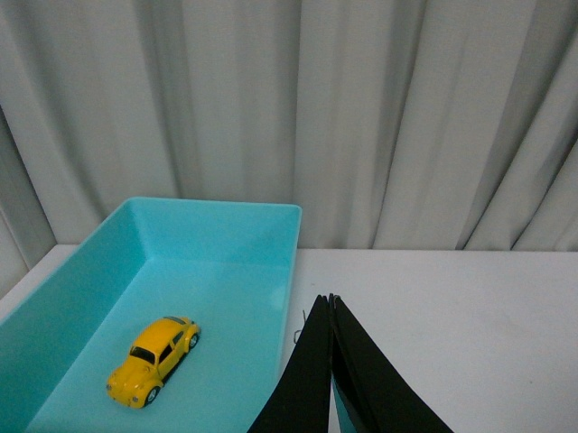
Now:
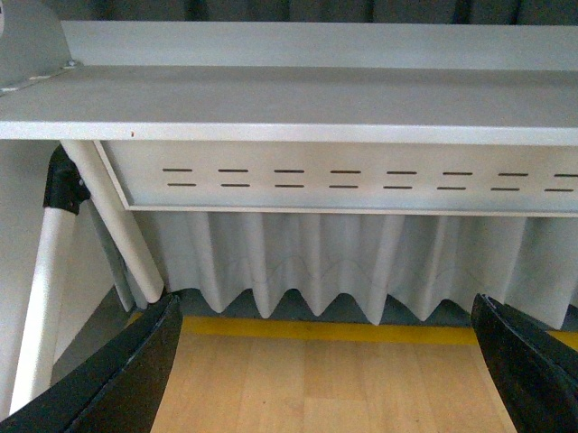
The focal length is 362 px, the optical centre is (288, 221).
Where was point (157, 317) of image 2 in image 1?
on the gripper
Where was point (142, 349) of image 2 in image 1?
on the gripper
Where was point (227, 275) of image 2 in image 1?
hidden
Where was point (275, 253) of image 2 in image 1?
hidden
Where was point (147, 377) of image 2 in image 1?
on the gripper
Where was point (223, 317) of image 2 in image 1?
hidden
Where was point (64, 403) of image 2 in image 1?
on the gripper
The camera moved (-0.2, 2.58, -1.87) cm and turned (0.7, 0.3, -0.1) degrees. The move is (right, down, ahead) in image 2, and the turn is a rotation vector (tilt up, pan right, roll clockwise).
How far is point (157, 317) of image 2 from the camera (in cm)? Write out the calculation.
In image 1: it moves with the camera, so can't triangulate
Depth by eye ≈ 8.7 cm
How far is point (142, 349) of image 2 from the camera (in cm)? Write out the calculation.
In image 1: it moves with the camera, so can't triangulate
Depth by eye ≈ 7.7 cm
